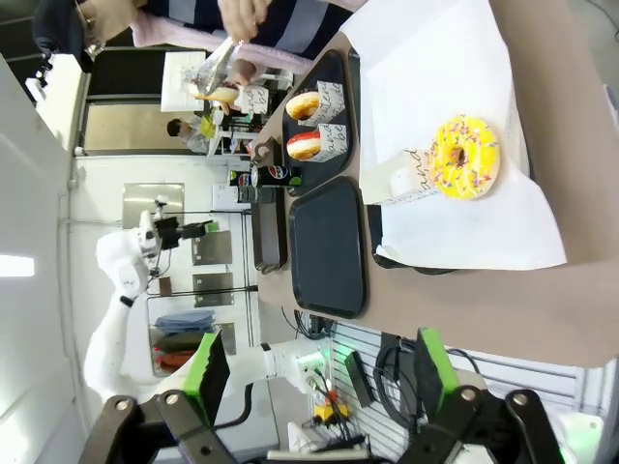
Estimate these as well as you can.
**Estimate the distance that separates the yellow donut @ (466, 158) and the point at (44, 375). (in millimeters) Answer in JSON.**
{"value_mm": 3450}

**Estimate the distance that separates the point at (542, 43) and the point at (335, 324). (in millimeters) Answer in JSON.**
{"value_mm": 914}

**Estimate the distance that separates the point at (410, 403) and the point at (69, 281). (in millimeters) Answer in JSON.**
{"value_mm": 3842}

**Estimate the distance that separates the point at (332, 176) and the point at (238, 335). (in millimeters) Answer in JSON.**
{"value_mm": 3783}

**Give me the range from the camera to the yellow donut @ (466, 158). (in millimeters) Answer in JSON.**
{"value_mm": 332}

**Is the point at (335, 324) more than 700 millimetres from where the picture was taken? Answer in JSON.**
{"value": true}

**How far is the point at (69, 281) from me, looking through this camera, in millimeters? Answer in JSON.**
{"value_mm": 3220}

